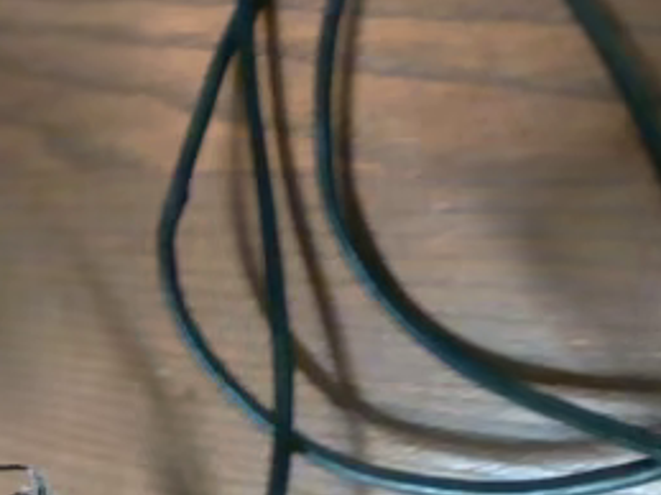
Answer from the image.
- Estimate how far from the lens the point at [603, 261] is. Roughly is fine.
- 17 centimeters
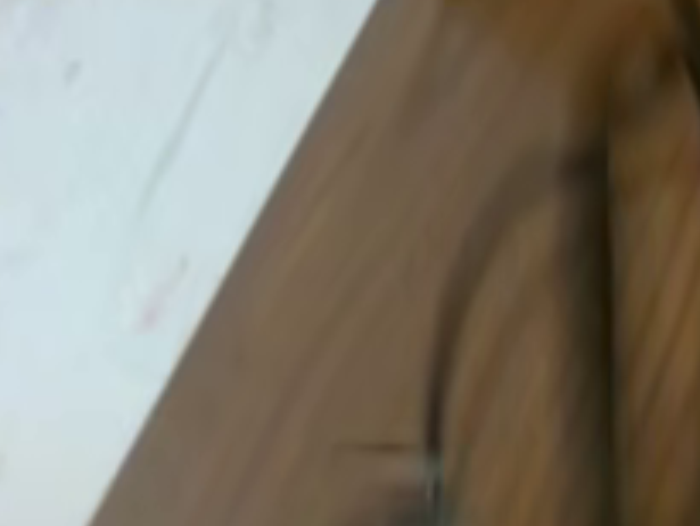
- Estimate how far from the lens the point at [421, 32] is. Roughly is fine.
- 46 centimeters
